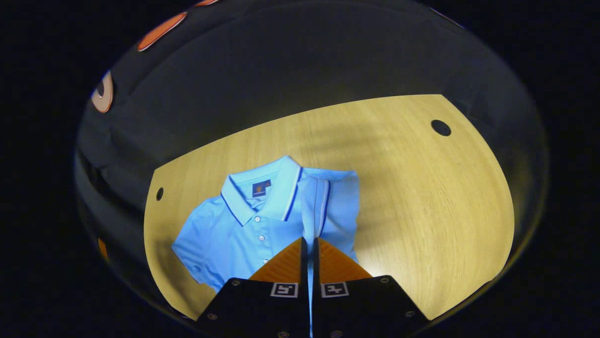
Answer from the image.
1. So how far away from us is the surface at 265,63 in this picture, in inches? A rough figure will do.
~9 in
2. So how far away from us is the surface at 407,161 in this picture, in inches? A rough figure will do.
~9 in
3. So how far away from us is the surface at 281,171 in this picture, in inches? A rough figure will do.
~11 in
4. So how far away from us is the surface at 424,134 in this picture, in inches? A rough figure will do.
~10 in
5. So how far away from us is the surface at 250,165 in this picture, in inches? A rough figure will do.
~13 in
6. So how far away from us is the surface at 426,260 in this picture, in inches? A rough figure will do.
~6 in
